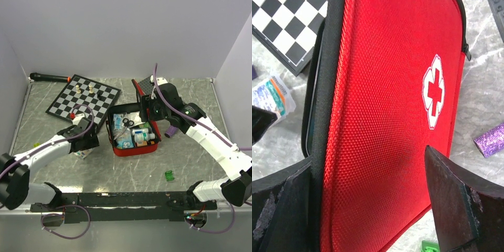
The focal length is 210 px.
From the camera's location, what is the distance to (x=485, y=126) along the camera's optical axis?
0.358 meters

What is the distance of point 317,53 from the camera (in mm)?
329

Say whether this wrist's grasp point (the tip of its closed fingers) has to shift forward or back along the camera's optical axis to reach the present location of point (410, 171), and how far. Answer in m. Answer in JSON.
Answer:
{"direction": "forward", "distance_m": 0.029}

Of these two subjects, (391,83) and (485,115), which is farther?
(485,115)

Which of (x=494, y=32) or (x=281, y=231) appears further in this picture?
(x=494, y=32)

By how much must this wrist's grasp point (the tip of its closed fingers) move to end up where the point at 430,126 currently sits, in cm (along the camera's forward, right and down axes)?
(6.0, 5.3, -1.7)

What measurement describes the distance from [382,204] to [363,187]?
0.098 ft

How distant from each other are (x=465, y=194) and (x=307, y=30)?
42.7cm

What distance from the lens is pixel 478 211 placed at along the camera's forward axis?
6.0 cm

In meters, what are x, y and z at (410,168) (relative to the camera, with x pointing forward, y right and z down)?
(0.177, 0.028, 0.037)

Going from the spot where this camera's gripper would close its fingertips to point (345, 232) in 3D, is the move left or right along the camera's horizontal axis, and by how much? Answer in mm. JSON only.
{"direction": "left", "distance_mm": 19}

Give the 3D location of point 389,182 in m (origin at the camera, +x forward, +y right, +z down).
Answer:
(0.148, 0.008, 0.040)

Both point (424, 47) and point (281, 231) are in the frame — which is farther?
point (424, 47)

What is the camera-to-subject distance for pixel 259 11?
424 millimetres

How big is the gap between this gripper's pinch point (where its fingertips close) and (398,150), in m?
0.015

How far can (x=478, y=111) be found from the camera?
360 millimetres

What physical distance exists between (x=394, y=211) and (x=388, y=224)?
11mm

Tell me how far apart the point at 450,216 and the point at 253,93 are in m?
0.484

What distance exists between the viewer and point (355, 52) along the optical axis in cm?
10.5

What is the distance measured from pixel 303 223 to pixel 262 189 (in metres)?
0.034

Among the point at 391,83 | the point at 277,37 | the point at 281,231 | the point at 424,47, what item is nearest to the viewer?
the point at 281,231

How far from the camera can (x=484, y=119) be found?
358 mm

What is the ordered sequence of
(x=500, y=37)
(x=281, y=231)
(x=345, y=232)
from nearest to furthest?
(x=281, y=231), (x=345, y=232), (x=500, y=37)

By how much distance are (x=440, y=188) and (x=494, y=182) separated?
0.316 m

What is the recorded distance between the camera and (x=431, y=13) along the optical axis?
181 millimetres

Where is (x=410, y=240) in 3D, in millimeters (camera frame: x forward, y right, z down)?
(386, 62, 216)

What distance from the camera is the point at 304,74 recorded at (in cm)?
42.8
